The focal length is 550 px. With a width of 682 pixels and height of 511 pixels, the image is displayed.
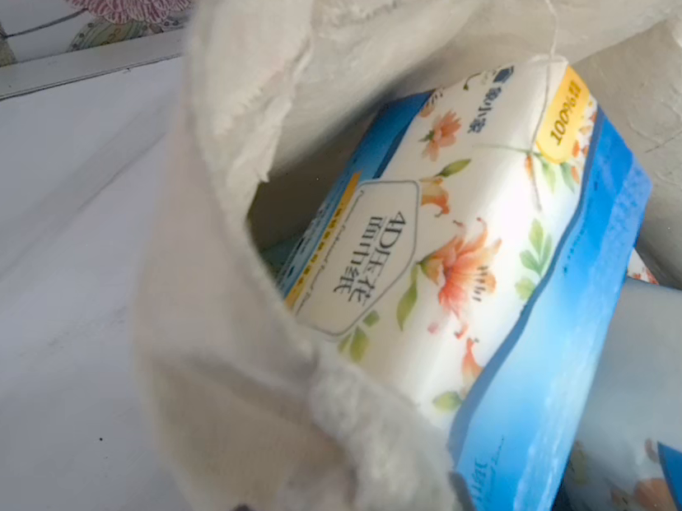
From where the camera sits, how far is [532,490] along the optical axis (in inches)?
5.10

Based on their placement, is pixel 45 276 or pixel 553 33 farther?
pixel 45 276

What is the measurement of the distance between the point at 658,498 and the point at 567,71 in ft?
0.378

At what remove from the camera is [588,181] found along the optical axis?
138mm

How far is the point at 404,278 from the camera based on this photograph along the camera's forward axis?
126 millimetres

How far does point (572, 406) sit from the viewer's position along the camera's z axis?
0.136 m

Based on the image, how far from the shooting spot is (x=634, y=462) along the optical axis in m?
0.154

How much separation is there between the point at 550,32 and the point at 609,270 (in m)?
0.063

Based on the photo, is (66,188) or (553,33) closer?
(553,33)

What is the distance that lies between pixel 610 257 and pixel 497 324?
0.045 metres

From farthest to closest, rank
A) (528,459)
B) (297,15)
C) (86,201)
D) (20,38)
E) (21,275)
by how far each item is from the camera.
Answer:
(20,38)
(86,201)
(21,275)
(528,459)
(297,15)

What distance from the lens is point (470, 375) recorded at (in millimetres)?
121

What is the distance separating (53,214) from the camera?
33.8 centimetres

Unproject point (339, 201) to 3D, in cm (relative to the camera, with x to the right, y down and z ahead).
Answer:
(0.1, -1.4, 15.1)

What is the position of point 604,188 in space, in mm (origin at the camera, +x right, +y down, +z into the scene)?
(72, -17, 141)

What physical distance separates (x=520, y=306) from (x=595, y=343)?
0.030m

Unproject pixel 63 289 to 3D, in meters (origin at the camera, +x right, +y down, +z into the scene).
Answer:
(-0.142, 0.014, 0.325)

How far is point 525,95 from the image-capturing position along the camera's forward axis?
131 millimetres

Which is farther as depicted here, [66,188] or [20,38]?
[20,38]

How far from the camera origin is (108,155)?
0.358 m

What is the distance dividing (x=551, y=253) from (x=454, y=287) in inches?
1.18

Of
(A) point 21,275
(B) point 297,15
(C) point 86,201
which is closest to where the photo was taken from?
(B) point 297,15

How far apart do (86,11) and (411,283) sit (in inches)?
13.71
